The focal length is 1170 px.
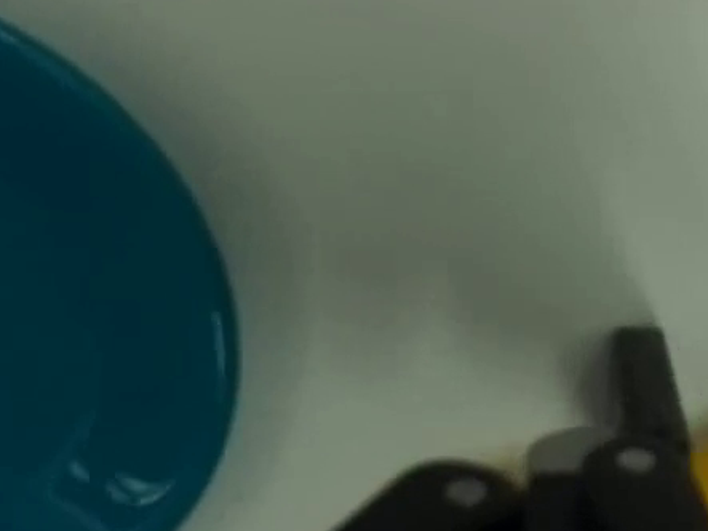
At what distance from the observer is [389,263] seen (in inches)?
6.51

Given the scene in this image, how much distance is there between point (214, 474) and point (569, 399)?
54mm

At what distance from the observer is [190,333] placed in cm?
16.5

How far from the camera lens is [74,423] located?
17.4cm

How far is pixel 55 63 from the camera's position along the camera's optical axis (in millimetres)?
152

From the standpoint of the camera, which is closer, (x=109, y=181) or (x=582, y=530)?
(x=582, y=530)

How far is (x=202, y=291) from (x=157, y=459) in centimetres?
2.8

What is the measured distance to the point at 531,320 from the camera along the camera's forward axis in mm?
166

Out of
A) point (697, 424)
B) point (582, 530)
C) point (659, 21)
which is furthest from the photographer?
point (697, 424)

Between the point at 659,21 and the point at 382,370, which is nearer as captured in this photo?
the point at 659,21

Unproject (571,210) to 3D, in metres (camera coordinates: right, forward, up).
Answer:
(0.030, 0.160, 0.008)

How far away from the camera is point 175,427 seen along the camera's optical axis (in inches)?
6.75

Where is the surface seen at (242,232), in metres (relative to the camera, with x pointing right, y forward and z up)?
(-0.015, 0.166, 0.005)

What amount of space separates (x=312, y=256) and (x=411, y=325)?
0.017 m

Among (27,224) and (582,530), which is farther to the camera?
(27,224)

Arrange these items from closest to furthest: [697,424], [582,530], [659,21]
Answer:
[582,530]
[659,21]
[697,424]

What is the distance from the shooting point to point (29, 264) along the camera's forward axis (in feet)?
0.542

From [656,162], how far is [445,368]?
43mm

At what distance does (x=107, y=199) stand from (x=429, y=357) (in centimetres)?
4.9

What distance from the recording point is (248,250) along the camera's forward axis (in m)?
0.167

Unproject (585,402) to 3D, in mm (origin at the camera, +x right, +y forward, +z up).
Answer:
(34, 170, -20)

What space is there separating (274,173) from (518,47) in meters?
0.037

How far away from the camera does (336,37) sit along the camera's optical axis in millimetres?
155
